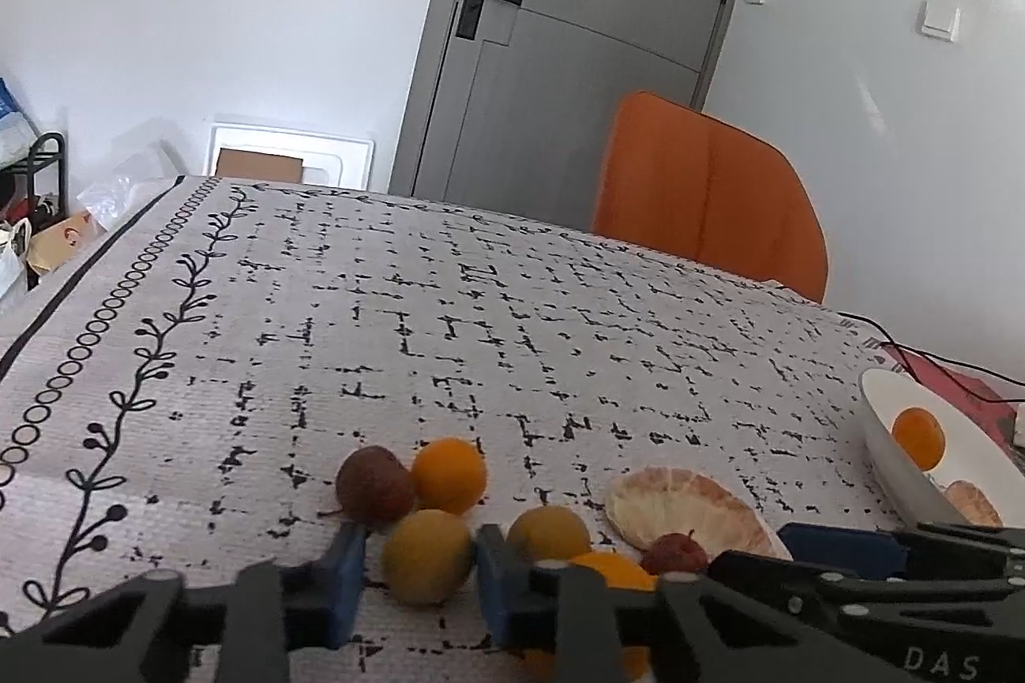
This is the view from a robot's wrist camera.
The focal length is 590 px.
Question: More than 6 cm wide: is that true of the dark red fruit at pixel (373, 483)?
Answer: no

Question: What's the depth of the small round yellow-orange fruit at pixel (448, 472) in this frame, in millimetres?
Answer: Looks like 185 mm.

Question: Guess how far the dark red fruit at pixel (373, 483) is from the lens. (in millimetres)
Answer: About 174 mm from the camera.

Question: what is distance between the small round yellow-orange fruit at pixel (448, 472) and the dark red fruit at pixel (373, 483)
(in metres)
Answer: ~0.026 m

